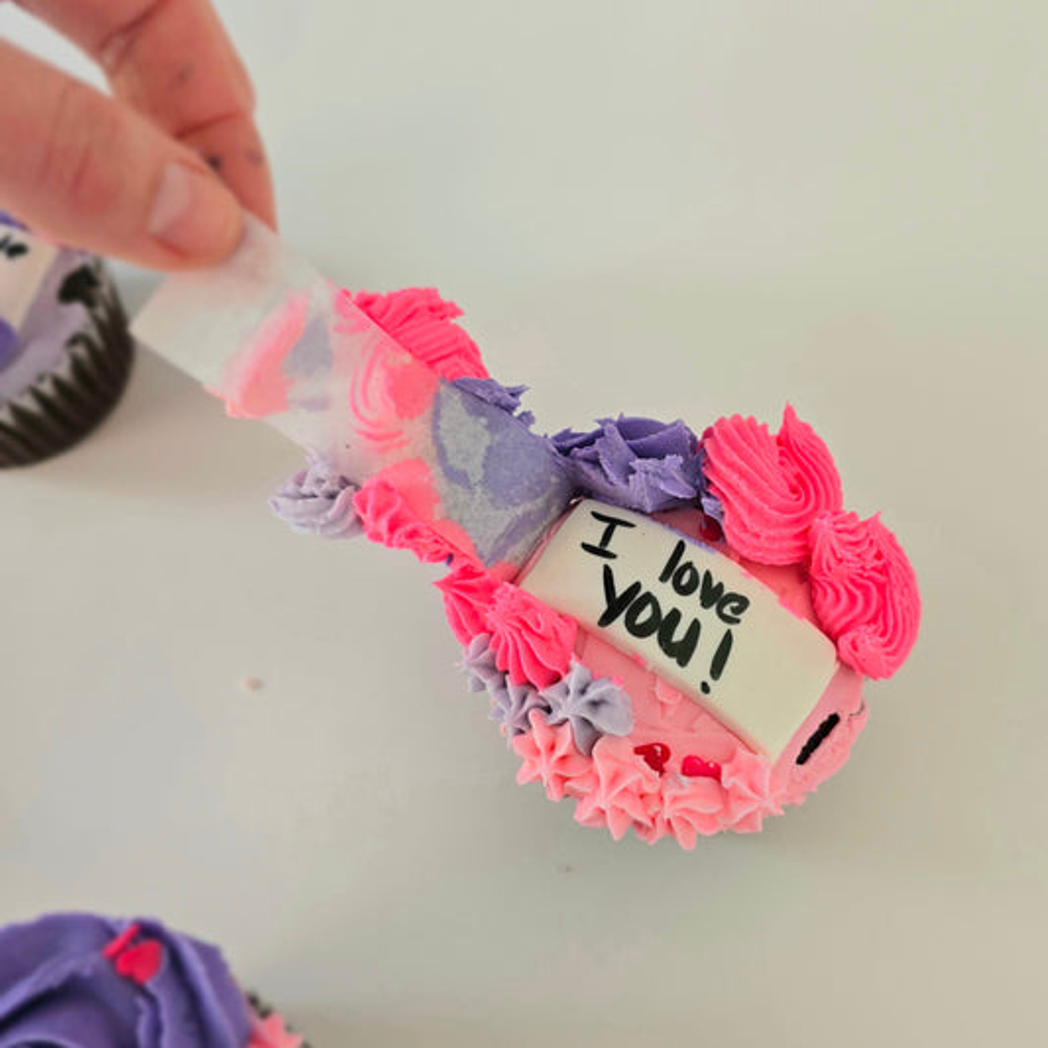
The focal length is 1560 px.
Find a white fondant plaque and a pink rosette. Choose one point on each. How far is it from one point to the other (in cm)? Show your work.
White fondant plaque: at (689, 618), depth: about 25.6 cm
Pink rosette: at (864, 592), depth: about 26.4 cm
Difference across the image: about 3.1 cm
Depth difference = 26.4 - 25.6 = 0.8 cm
Straight-line distance = sqrt(difference across the image^2 + depth difference^2) = sqrt(3.1^2 + 0.8^2) = 3.2 cm
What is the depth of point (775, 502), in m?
0.263
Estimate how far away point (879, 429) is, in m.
0.339
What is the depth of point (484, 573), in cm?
26.3
